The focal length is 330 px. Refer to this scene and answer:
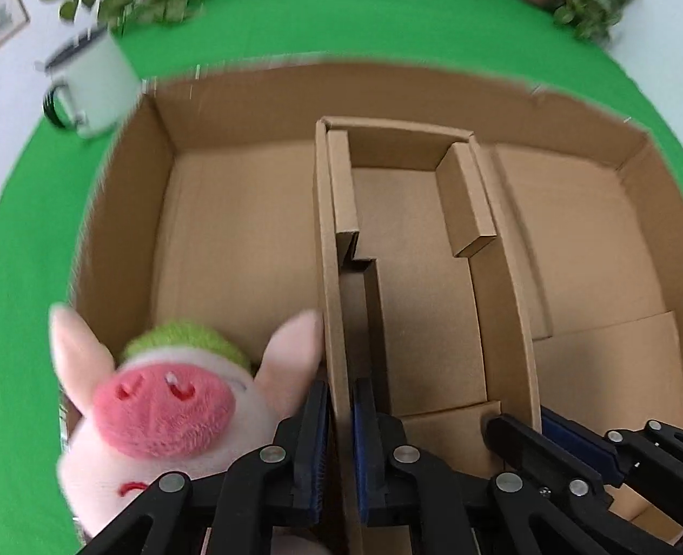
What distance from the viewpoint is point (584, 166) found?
0.802 feet

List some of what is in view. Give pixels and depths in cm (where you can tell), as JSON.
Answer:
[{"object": "white enamel mug", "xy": [91, 84]}, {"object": "large open cardboard box", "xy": [234, 230], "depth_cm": 21.3}, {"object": "small open cardboard box", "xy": [418, 273], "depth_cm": 16.4}, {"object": "pink plush pig", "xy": [164, 403]}, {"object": "green cloth", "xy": [18, 252]}]

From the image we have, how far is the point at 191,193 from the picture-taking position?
22.3 centimetres

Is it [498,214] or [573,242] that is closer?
[498,214]

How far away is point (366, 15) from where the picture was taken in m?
0.35

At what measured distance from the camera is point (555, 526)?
0.148 feet

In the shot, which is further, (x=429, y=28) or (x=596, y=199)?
(x=429, y=28)

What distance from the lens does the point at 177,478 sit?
0.211 ft

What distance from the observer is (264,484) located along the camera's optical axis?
67 mm

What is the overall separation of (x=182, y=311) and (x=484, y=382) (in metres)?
0.17

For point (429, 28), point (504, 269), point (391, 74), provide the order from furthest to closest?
point (429, 28) > point (391, 74) > point (504, 269)

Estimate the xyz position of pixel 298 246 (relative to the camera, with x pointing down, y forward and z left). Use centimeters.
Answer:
(-2.0, 21.2, 2.7)

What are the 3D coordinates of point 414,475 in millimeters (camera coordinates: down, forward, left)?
(47, 68, -17)

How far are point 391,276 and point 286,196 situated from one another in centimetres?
10.6

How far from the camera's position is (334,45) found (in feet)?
1.03

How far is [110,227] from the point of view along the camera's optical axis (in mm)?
152

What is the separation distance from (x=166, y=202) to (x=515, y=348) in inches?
9.48

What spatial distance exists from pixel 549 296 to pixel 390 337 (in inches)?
4.88
